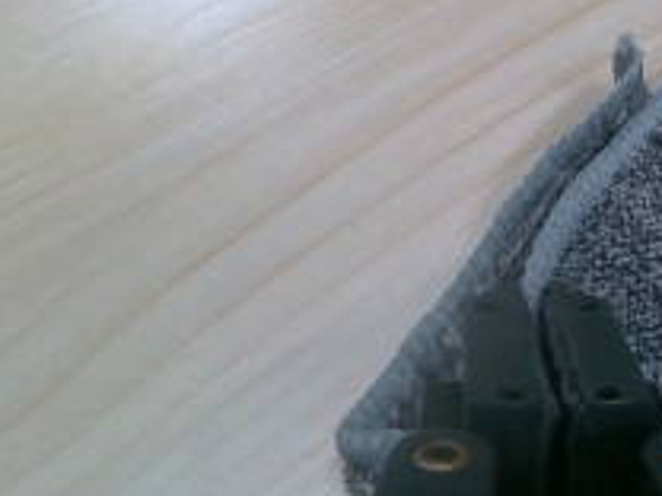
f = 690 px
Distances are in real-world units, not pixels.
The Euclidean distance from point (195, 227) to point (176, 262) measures 8 mm.
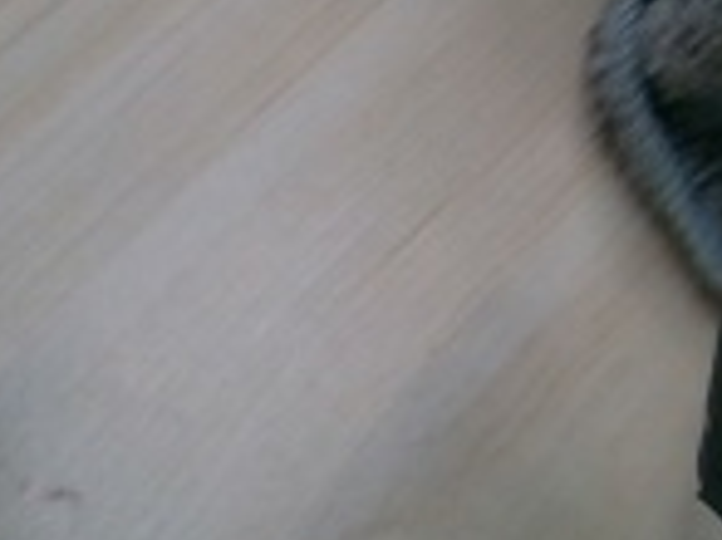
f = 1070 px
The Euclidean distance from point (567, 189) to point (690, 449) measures 36 mm.
